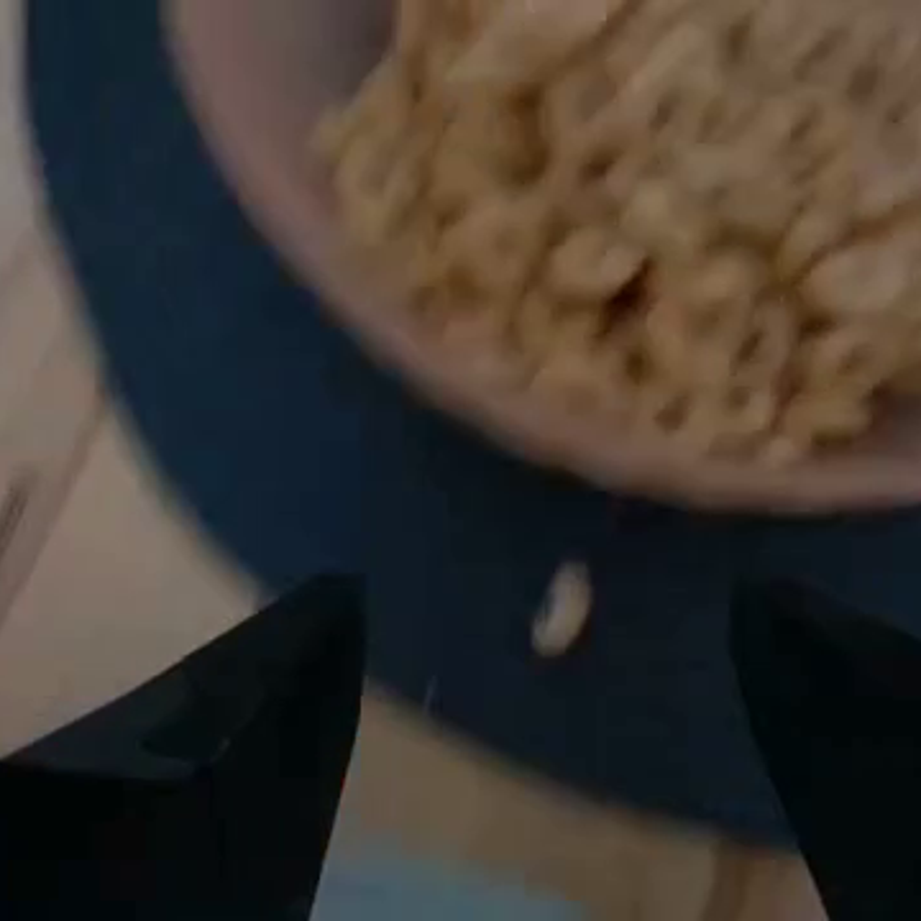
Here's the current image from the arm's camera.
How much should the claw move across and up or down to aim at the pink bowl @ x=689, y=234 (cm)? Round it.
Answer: right 2 cm / up 5 cm
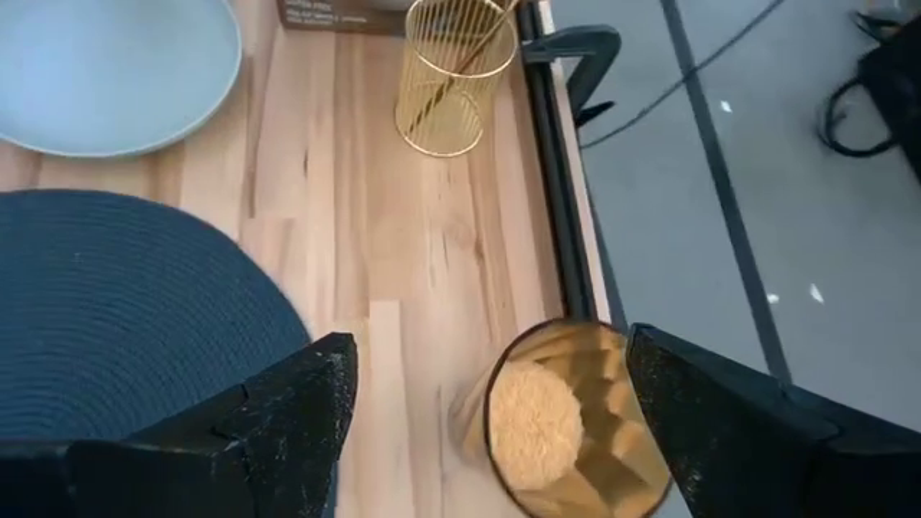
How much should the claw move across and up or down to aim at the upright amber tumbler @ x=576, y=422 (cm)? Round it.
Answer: right 6 cm / down 13 cm
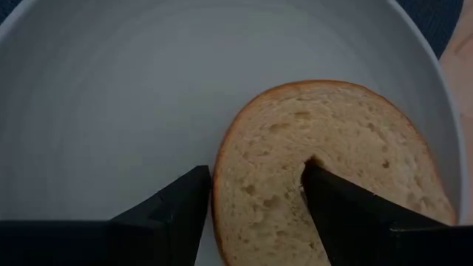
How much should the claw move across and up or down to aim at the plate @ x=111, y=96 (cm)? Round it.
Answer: left 7 cm / up 3 cm
